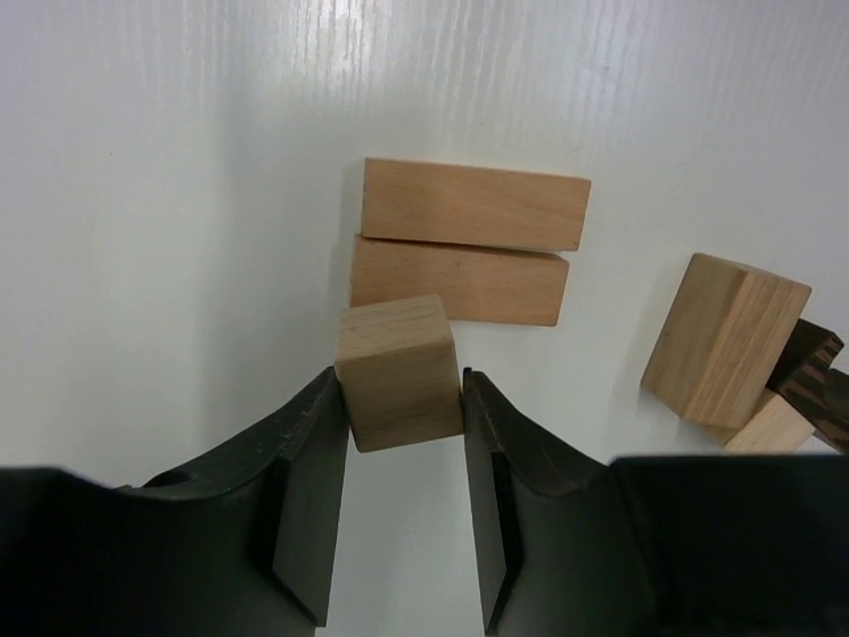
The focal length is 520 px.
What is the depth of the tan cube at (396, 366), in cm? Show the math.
Physical size: about 4.0 cm
Edge pixels: (385, 303), (410, 443)
Apparent size = sqrt((410 - 385)^2 + (443 - 303)^2) = 142 px
Depth = focal length * physical size / apparent size = 520 * 4.0 / 142 = 14.6 cm
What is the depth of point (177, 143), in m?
0.159
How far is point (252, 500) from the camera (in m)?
0.070
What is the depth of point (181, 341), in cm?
18.1
